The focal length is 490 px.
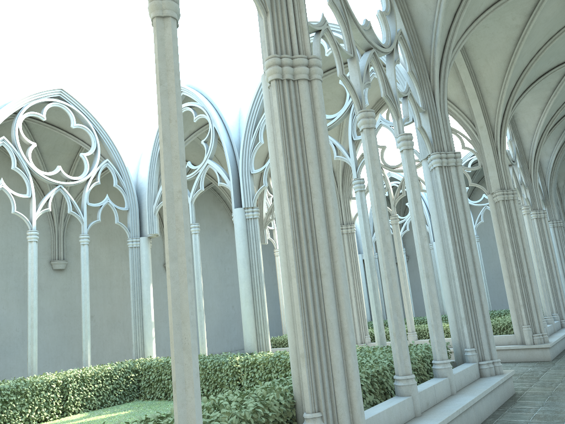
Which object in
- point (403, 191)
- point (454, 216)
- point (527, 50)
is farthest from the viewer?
point (403, 191)

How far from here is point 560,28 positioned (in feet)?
39.0

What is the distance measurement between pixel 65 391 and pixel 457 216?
8.50 meters

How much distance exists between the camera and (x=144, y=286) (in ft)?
42.5

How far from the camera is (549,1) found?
10.7 meters

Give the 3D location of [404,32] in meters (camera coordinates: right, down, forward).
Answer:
(2.14, -3.14, 8.56)

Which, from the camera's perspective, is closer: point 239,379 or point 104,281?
point 239,379

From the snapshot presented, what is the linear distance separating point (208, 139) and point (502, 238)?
769 cm

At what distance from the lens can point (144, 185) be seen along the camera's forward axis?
13.8m

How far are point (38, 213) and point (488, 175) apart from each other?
10973 mm

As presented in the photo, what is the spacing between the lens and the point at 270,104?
16.2 ft

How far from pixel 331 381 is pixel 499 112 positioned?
10.2 metres

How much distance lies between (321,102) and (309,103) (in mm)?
120

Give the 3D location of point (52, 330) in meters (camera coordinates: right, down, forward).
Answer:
(-7.15, 3.70, 15.22)

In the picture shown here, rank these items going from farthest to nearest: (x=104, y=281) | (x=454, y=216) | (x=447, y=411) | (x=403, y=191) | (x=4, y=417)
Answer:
(x=104, y=281)
(x=403, y=191)
(x=4, y=417)
(x=454, y=216)
(x=447, y=411)

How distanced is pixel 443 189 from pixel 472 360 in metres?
2.78

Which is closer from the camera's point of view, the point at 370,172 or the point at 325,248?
the point at 325,248

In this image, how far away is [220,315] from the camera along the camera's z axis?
69.6 ft

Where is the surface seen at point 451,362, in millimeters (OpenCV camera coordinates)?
(2802, 2508, 8134)

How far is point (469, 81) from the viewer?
39.6 feet

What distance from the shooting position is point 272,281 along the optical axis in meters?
24.7

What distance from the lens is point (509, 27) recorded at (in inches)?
438

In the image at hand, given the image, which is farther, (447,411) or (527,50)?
(527,50)
